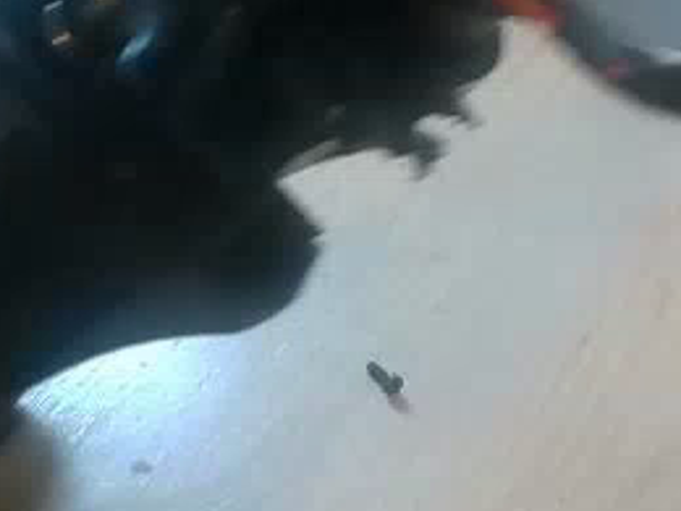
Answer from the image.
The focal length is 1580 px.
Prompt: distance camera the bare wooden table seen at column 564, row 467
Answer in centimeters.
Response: 42.7

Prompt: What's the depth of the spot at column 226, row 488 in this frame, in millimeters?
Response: 407

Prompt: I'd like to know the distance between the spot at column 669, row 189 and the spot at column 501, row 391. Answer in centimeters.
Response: 13.9

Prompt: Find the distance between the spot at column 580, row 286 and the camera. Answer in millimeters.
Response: 501

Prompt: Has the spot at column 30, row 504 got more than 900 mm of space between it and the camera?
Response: nope

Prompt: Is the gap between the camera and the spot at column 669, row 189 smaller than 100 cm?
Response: yep

